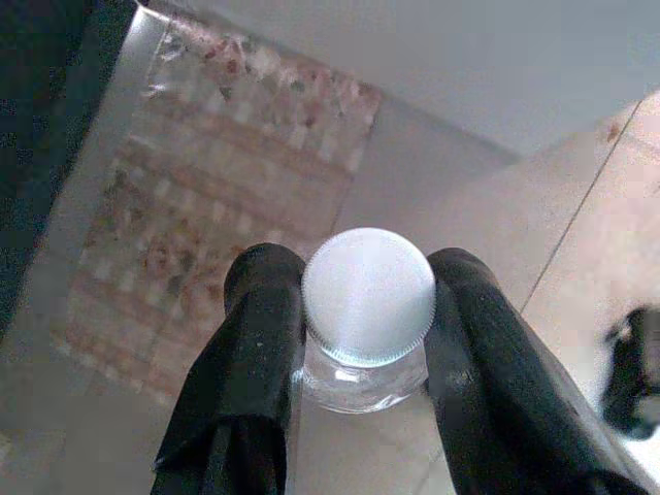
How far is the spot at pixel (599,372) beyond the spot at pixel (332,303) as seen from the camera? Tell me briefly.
Roughly 587 mm farther from the camera.
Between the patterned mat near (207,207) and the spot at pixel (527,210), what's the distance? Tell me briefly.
526 mm or so.
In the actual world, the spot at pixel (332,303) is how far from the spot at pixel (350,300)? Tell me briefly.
The distance is about 4 mm.
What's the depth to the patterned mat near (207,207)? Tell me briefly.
It's roughly 718 mm from the lens.
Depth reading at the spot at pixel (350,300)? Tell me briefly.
Roughly 85 mm.
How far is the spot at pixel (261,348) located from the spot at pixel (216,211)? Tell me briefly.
Around 685 mm.
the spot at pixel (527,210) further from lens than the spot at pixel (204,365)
Yes
